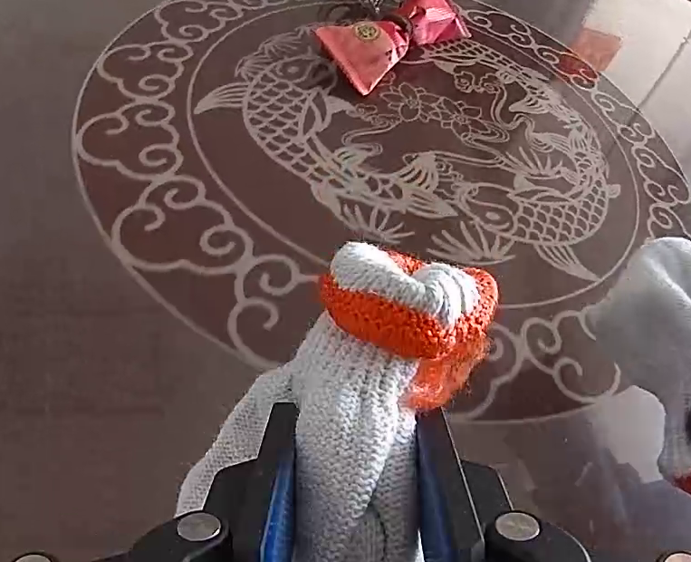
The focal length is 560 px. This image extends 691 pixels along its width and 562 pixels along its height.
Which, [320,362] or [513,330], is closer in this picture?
[320,362]

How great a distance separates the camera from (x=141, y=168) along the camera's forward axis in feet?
0.743

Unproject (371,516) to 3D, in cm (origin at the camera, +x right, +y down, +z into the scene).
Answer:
(0.5, 4.4, 9.7)

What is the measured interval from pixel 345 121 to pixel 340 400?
0.195 meters

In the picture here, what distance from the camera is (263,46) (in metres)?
0.293

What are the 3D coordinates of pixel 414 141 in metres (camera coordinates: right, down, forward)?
(0.035, -0.070, 0.273)

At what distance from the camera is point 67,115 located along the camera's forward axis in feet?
0.769

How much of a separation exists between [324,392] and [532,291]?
6.24 inches

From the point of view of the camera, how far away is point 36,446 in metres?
0.155

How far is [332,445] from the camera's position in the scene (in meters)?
0.099

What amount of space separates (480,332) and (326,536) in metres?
0.053

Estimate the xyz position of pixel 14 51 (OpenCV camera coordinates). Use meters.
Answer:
(-0.186, -0.129, 0.254)

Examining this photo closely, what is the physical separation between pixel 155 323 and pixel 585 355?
0.574 ft

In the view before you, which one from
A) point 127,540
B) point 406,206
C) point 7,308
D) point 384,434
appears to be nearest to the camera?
point 384,434

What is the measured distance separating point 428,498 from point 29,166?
0.710ft

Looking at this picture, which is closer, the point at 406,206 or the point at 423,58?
the point at 406,206

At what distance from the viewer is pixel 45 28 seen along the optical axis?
0.270 meters

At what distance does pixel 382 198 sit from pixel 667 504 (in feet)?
0.603

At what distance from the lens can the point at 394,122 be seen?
27.9 cm

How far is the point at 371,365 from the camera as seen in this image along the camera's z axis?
109mm

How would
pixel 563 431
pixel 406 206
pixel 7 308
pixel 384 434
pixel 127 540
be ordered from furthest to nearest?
pixel 406 206 → pixel 563 431 → pixel 7 308 → pixel 127 540 → pixel 384 434

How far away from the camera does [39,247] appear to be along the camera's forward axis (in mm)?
194

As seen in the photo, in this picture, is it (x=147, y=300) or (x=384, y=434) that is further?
(x=147, y=300)
